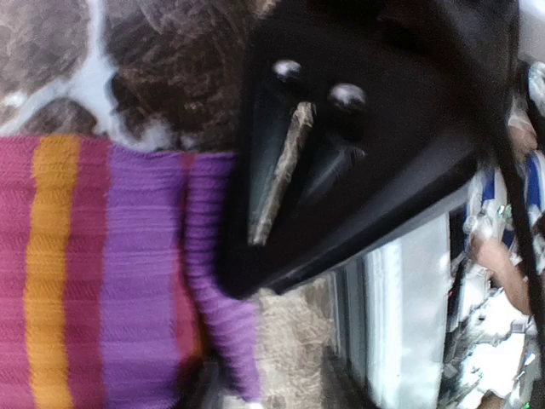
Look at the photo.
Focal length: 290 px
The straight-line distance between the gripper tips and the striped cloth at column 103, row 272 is 63 millimetres.
